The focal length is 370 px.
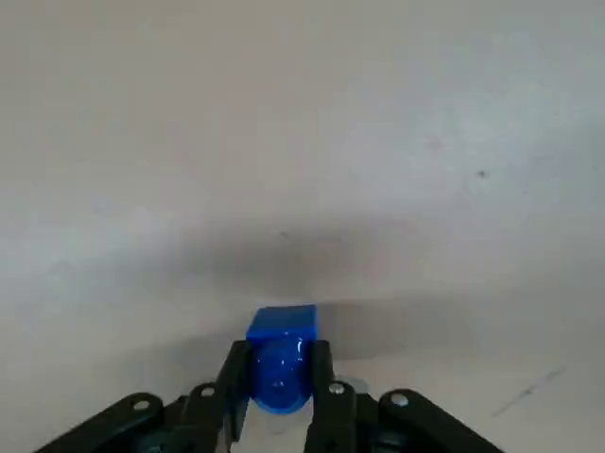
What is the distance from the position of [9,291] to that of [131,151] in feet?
0.362

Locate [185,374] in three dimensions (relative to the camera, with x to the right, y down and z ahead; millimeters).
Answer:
(-65, 81, 201)

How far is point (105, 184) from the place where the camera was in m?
0.201

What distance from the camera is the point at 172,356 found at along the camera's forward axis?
20.2cm

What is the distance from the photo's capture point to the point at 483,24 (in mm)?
176

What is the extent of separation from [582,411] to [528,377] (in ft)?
0.097

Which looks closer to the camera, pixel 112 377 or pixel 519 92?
pixel 519 92

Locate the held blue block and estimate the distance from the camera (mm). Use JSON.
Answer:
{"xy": [281, 362], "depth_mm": 137}

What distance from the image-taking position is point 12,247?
209mm

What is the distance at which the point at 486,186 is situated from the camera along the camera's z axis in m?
0.180

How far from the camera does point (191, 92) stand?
0.193 m

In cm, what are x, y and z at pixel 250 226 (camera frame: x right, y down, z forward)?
(-2.8, -0.1, 19.3)

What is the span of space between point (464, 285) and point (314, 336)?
0.084 m

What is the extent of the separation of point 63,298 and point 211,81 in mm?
148

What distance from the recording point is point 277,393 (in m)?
0.136

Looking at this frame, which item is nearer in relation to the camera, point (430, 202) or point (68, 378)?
point (430, 202)

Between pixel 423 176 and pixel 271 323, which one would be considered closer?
pixel 271 323

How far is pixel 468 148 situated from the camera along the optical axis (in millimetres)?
180
